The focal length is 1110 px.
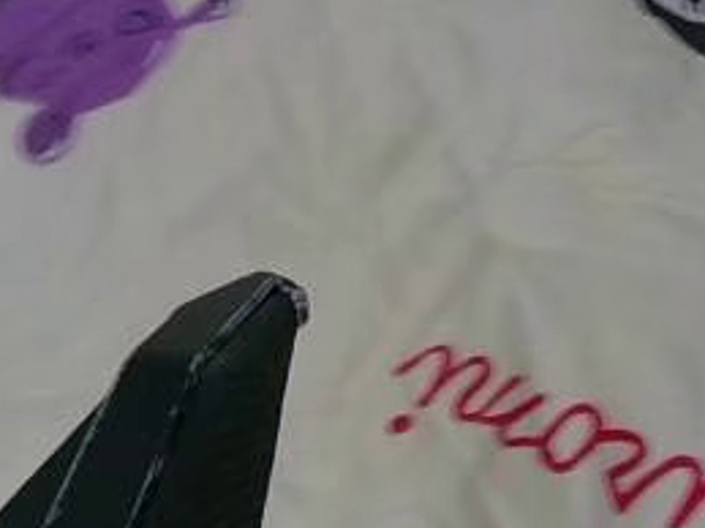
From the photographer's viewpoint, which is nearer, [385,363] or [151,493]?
[151,493]

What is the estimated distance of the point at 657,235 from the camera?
337 mm

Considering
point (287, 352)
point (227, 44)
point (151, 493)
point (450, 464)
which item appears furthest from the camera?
point (227, 44)

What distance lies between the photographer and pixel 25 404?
1.114 ft

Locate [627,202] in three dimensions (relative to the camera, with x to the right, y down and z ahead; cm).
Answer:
(8.7, -1.9, 34.8)

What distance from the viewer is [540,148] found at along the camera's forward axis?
37.1 centimetres

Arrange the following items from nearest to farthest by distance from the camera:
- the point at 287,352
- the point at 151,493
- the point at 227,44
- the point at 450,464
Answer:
the point at 151,493, the point at 287,352, the point at 450,464, the point at 227,44

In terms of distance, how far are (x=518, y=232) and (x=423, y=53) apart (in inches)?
3.74

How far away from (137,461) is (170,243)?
295 mm

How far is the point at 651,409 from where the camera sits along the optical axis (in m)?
0.297

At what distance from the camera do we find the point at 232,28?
17.19 inches

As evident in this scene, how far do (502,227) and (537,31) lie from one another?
95 millimetres

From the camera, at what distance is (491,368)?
0.317 meters

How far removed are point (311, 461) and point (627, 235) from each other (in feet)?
0.380

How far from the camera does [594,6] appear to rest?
16.11 inches

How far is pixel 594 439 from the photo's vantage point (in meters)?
0.295

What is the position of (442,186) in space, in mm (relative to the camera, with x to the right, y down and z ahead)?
(29, -25, 368)

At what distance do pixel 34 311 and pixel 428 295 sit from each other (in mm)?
119

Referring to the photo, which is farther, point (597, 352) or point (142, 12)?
point (142, 12)

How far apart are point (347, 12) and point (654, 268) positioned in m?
0.170

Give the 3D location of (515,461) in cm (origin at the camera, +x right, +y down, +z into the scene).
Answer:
(4.3, 5.2, 29.6)

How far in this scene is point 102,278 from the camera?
368mm

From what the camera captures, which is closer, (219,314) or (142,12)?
(219,314)
